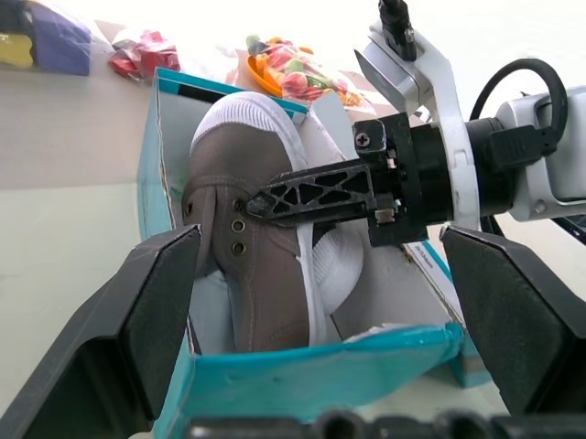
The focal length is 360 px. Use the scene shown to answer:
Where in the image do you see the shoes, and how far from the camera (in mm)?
(261,266), 192 mm

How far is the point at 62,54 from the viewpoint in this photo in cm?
36.7

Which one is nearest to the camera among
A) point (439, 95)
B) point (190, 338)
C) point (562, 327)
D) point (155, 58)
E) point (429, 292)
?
point (562, 327)

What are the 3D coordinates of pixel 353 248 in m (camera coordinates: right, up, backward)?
(0.037, -0.017, -0.222)

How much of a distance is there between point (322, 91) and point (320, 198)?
1.354 ft

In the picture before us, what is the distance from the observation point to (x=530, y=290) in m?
0.067

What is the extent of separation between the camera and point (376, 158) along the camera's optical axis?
15.5cm

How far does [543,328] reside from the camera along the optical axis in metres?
0.063

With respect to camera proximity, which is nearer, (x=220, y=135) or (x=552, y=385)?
(x=552, y=385)

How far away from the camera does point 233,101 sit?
0.208 metres

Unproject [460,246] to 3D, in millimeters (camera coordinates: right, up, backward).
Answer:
(43, -7, -93)

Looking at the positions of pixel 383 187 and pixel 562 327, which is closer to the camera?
pixel 562 327

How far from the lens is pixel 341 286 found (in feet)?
0.700

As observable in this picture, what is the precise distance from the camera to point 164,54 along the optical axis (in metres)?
0.408

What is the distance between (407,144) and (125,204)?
211 mm

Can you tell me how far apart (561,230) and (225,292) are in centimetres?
63.9

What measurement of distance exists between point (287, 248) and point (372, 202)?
0.166 feet

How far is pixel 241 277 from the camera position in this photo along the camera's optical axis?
0.637ft
